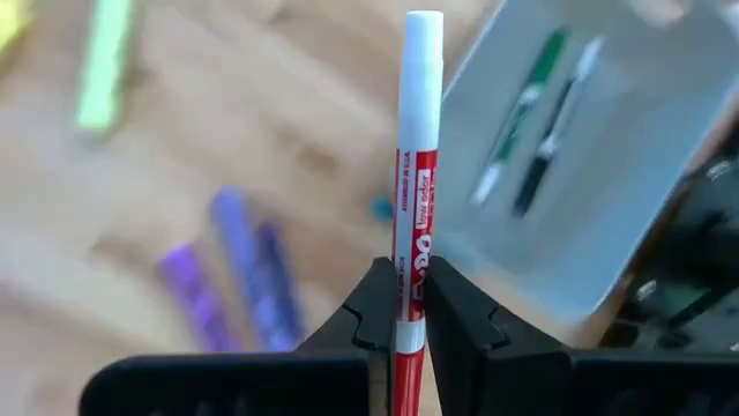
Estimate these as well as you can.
[request] Estimate how far from the lens the spot at pixel (568, 223) is. Measure in cm.
[reply] 28.8 centimeters
[request] what is distance of the spot at pixel (51, 136) to the camera
Measure in cm.
[reply] 22.4 centimeters
[request] In three-dimensional space, how far apart are the spot at pixel (247, 326) and the spot at pixel (305, 45)? Measure in cm.
[reply] 19.4 centimeters
[request] Along the viewing direction, how far away is the spot at pixel (247, 326)? Measure in cm.
[reply] 25.7 centimeters
